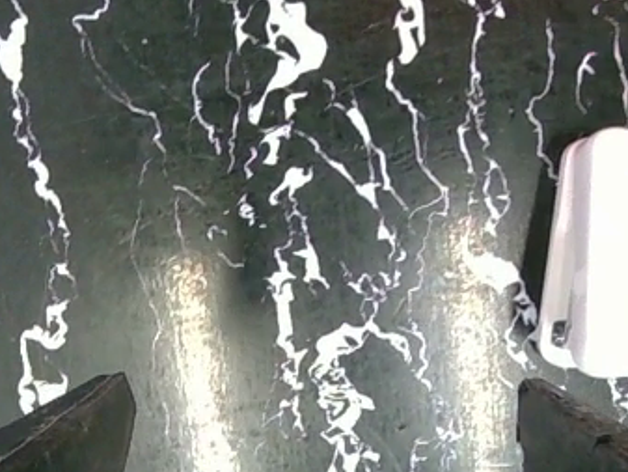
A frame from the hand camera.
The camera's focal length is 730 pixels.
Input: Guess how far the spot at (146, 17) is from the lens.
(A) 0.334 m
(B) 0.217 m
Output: (A) 0.334 m
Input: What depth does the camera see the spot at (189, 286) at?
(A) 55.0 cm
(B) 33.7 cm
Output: (B) 33.7 cm
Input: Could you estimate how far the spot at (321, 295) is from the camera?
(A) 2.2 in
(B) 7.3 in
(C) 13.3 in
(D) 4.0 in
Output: (C) 13.3 in
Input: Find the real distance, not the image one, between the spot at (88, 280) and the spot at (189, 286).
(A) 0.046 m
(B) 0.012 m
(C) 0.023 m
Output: (A) 0.046 m
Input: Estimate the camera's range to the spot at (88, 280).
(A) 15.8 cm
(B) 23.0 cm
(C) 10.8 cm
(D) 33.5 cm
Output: (D) 33.5 cm
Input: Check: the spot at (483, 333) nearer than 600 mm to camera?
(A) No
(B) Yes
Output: (B) Yes
